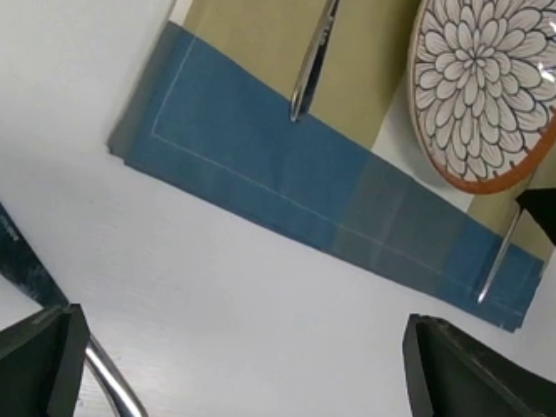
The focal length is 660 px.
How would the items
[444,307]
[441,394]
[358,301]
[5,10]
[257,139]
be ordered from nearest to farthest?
[441,394], [5,10], [257,139], [358,301], [444,307]

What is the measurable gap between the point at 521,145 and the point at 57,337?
49.5 centimetres

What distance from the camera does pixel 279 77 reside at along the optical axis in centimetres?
42.6

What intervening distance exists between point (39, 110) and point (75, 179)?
4.2 cm

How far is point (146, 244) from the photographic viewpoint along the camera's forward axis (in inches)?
15.77

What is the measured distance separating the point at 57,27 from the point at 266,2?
0.13 m

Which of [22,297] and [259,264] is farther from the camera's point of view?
[259,264]

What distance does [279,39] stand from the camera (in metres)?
0.42

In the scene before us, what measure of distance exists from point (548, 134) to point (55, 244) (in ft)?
1.36

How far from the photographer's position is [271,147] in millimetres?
435

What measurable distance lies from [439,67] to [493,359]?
1.373 feet

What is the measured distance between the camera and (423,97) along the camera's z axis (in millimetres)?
498

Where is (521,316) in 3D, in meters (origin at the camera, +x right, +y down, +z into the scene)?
(0.248, 0.110, 0.665)

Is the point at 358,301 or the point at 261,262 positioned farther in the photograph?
the point at 358,301

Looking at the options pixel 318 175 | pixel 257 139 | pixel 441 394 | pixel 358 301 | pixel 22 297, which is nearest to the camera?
pixel 441 394

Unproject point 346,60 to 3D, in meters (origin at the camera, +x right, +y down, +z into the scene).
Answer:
(0.046, -0.100, 0.456)

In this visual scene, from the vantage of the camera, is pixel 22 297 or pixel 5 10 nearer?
pixel 5 10

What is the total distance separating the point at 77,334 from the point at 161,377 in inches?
11.41

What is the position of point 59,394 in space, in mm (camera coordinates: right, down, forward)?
(-47, 40, 137)

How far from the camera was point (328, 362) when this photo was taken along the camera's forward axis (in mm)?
519

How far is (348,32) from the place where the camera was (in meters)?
0.45

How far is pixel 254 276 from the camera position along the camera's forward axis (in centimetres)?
45.5

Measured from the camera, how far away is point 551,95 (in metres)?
0.56
